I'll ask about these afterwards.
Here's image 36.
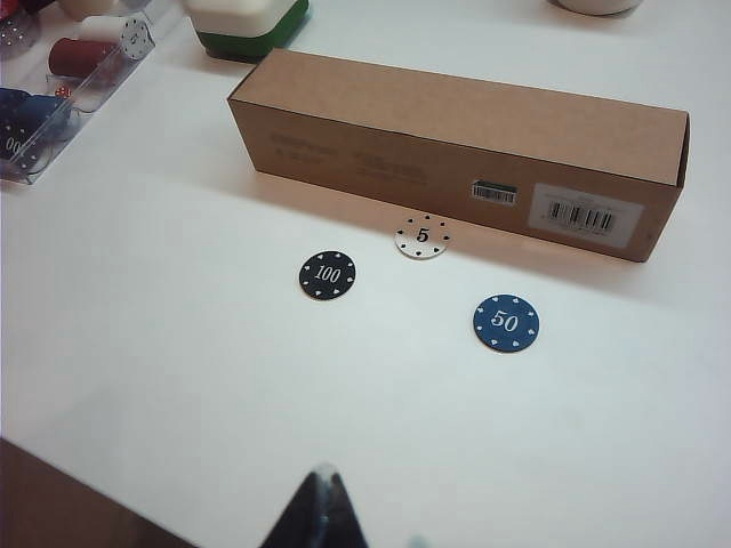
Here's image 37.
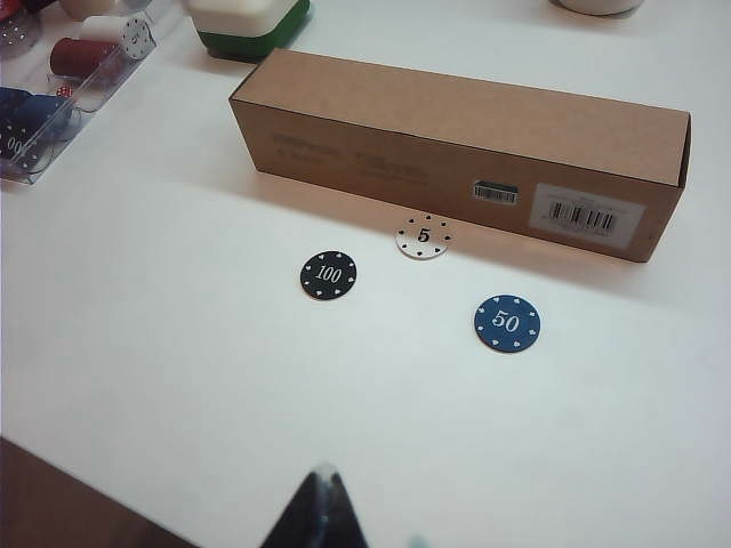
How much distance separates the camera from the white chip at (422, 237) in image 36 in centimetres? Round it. 36cm
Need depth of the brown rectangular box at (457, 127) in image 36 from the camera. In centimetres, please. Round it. 32cm
